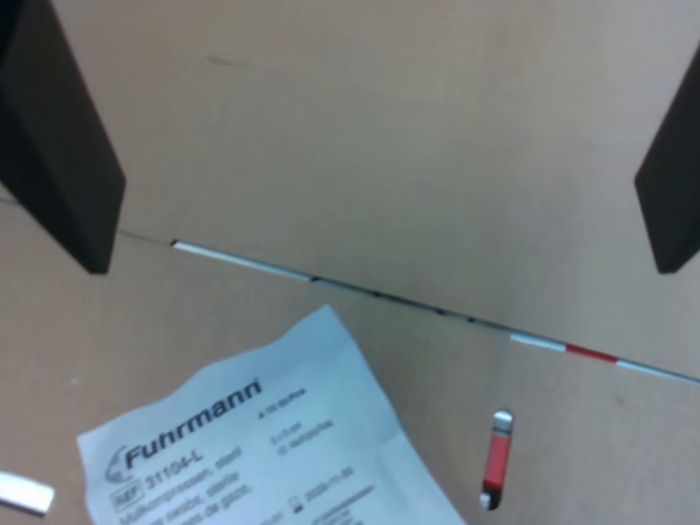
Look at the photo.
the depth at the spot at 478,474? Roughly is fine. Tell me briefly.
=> Close to 0.20 meters.
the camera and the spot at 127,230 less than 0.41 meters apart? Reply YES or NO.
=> YES
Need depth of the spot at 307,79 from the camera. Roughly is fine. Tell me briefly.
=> 0.26 meters, roughly.
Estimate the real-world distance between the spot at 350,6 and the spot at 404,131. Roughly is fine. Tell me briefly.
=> Just about 0.06 meters.
